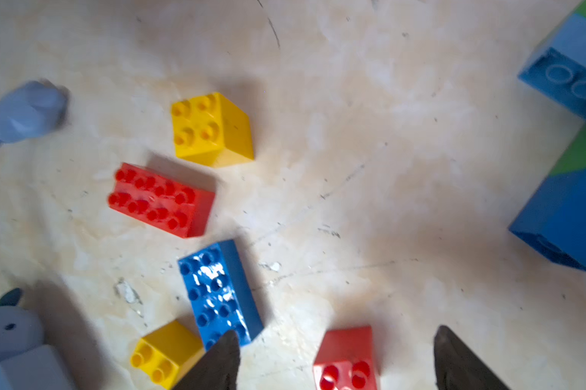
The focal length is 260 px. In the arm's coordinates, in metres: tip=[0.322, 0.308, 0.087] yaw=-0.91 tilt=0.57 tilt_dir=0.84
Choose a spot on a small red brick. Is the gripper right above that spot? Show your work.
Small red brick: pixel (346, 377)
Where the gripper would land: (345, 296)
Offset right in the picture ≈ 0.003 m
Offset up in the picture ≈ -0.029 m
Picture right, in the arm's axes = (cos(yaw), sin(yaw)) = (cos(-0.91), sin(-0.91)) = (0.614, -0.790)
Picture up, in the arm's axes = (-sin(yaw), cos(yaw)) = (0.790, 0.614)
Move = offset right * picture right + offset up * picture up = 0.003 * (0.614, -0.790) + (-0.029) * (0.790, 0.614) = (-0.021, -0.020) m
Goal = tip + move = (0.322, 0.308) + (-0.021, -0.020) = (0.301, 0.288) m
Distance to move = sqrt((-0.021)^2 + (-0.020)^2) = 0.029 m
Lined up (within 0.02 m)? 0.029 >= 0.02, so no
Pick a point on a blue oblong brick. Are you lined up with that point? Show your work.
Blue oblong brick: pixel (219, 290)
Where the gripper would land: (345, 296)
Offset right in the picture ≈ -0.078 m
Offset up in the picture ≈ 0.005 m
Picture right, in the arm's axes = (cos(yaw), sin(yaw)) = (cos(-0.91), sin(-0.91)) = (0.614, -0.790)
Picture up, in the arm's axes = (-sin(yaw), cos(yaw)) = (0.790, 0.614)
Move = offset right * picture right + offset up * picture up = -0.078 * (0.614, -0.790) + 0.005 * (0.790, 0.614) = (-0.044, 0.065) m
Goal = tip + move = (0.322, 0.308) + (-0.044, 0.065) = (0.278, 0.373) m
Distance to move = sqrt((-0.044)^2 + 0.065^2) = 0.078 m
Lined up (within 0.02 m)? 0.078 >= 0.02, so no
